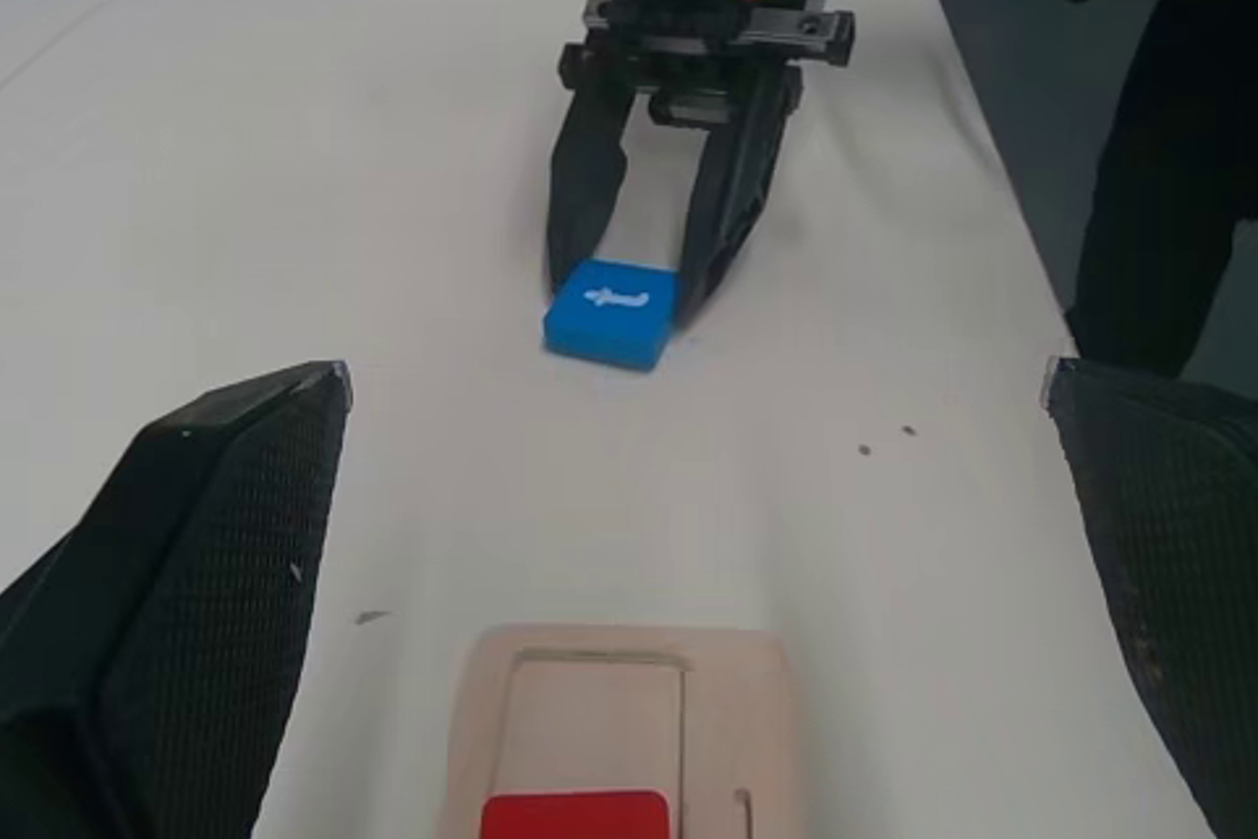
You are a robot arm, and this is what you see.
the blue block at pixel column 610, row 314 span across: 0.034 m.
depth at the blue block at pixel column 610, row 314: 0.288 m.
